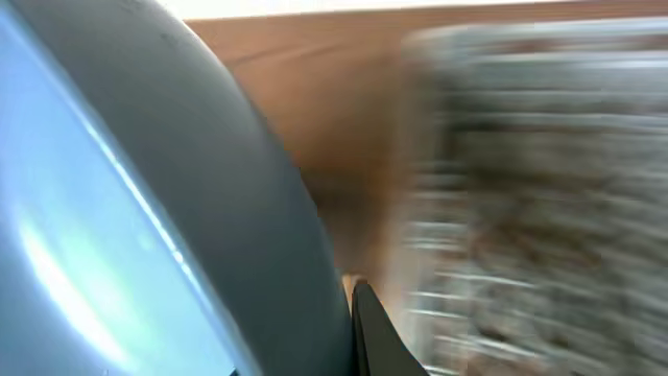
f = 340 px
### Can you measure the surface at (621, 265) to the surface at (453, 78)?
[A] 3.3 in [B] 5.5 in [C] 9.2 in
C

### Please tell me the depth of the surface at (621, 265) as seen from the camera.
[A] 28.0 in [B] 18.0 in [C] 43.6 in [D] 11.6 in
D

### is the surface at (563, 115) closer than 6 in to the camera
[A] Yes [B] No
B

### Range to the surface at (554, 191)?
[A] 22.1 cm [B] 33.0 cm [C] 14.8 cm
B

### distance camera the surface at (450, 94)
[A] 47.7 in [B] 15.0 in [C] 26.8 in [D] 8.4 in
B

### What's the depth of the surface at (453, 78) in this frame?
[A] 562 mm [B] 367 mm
B

